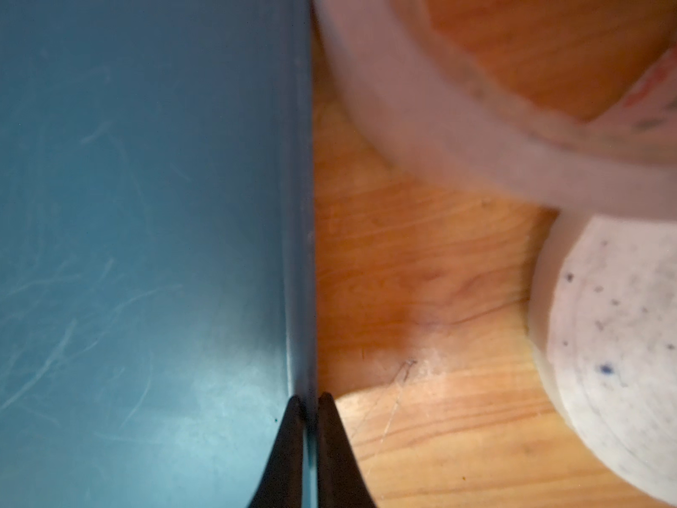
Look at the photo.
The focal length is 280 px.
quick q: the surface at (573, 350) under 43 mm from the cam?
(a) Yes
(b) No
(b) No
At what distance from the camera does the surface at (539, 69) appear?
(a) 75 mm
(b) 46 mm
(a) 75 mm
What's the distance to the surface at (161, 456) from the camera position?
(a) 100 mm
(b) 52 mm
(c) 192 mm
(a) 100 mm
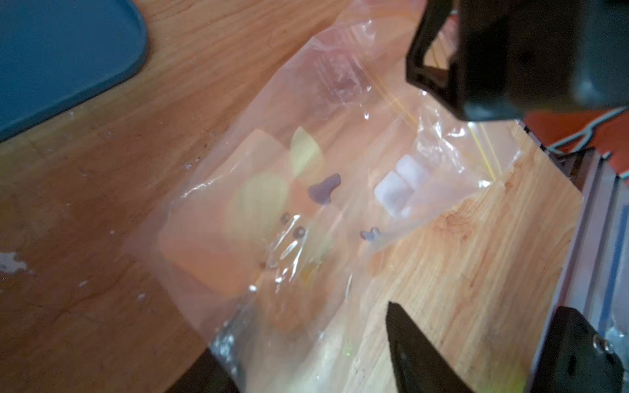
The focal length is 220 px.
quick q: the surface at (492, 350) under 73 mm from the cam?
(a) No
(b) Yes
(a) No
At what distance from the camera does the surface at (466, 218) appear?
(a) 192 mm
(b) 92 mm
(a) 192 mm
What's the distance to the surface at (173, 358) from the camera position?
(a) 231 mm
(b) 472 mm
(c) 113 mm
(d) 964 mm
(c) 113 mm
